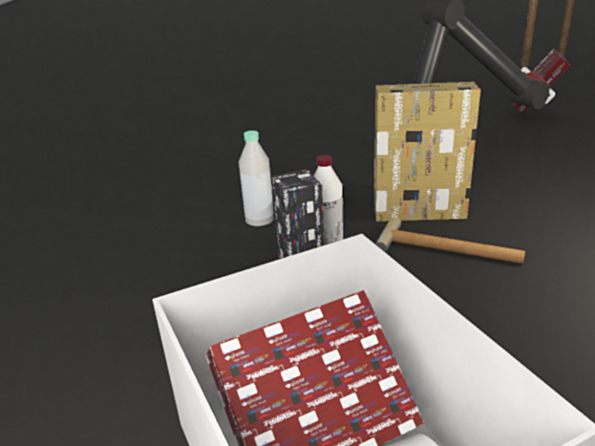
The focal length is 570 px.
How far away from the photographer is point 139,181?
1.55 meters

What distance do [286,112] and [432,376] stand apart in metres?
1.41

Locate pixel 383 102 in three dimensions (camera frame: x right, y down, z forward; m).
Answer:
(0.174, -0.243, 1.154)

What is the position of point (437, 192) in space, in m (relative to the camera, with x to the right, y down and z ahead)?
(0.308, -0.067, 1.247)

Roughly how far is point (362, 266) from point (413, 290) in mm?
125

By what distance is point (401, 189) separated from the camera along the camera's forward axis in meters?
1.25

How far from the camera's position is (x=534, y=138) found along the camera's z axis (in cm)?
166.4

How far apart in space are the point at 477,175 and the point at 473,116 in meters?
0.34

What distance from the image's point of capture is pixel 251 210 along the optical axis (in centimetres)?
128.5

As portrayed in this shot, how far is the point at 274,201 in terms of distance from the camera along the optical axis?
1.08m

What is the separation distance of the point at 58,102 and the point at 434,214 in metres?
1.62

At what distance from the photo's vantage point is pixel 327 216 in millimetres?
1142

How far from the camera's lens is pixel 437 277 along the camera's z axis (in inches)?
42.75

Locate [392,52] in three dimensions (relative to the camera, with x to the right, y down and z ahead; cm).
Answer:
(44.6, -80.4, 269.0)

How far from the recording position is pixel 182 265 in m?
1.17

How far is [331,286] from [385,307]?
8.2 centimetres

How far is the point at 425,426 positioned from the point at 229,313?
0.31 metres

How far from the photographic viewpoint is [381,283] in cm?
78.6
